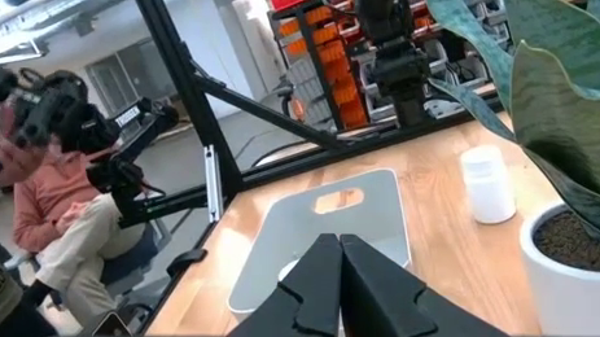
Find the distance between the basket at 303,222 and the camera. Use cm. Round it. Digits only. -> 47
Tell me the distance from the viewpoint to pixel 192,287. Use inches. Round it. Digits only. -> 21
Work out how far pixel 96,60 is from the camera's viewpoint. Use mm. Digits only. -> 4648
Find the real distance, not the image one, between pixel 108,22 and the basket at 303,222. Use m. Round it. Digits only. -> 4.92
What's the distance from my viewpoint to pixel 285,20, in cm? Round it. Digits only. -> 283
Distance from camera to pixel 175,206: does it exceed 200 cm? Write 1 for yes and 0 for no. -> 0
